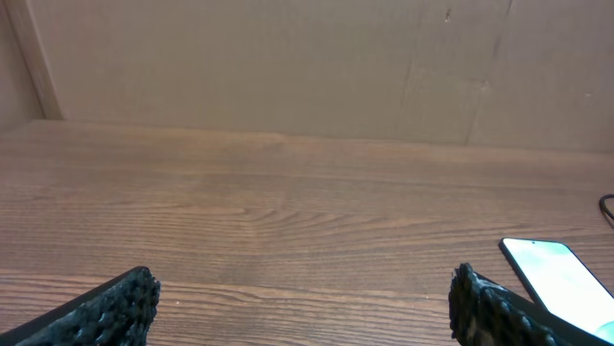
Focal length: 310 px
gripper to the phone at <563, 287>: go left or go right?
right
What advance is still needed to bring the fingertips level with the phone at <563, 287>?
around 15.6 centimeters
Tell me the up/down offset of the phone at <563, 287> relative to the end effector's line of sight in the wrist image.
down 16.5 centimeters
